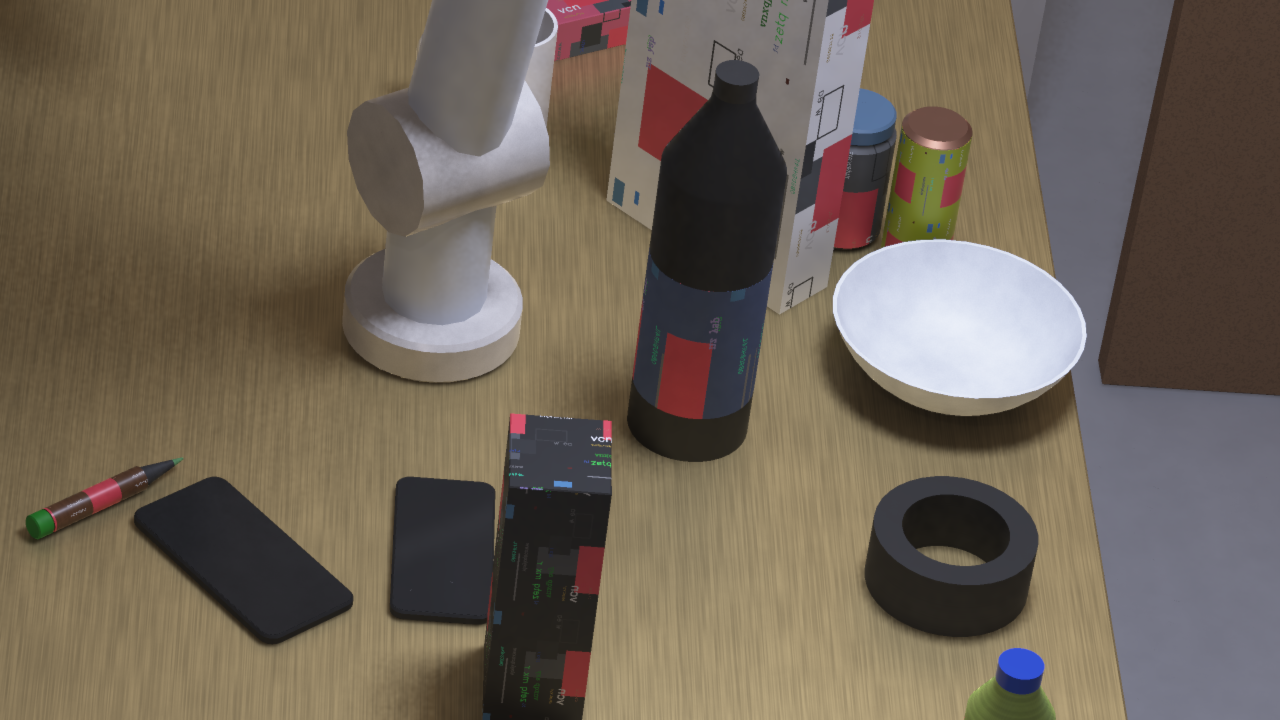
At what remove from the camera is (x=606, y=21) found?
369.8 centimetres

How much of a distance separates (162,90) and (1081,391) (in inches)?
60.60

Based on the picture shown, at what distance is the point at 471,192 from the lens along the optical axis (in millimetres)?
3271

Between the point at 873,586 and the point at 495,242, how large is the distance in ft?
1.513

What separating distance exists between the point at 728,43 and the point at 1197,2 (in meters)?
1.301

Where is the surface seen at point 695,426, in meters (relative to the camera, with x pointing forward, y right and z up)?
(3.301, 0.040, -0.047)

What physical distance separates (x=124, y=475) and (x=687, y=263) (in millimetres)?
418

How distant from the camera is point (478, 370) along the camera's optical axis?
3.363 metres

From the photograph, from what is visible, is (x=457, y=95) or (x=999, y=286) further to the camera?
(x=999, y=286)

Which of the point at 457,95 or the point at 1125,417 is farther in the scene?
the point at 1125,417

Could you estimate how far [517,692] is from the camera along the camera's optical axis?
3071 millimetres

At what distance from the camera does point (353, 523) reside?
3230 mm

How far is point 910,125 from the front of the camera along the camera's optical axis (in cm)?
344.4

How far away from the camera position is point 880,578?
3.209 m

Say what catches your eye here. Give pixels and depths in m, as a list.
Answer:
- can [927,176]: 3.447 m
- phone [442,550]: 3.205 m

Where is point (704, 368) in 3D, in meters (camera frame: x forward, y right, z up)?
(3.268, 0.046, -0.006)

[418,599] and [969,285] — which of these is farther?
[969,285]

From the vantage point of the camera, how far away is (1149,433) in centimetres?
483.4
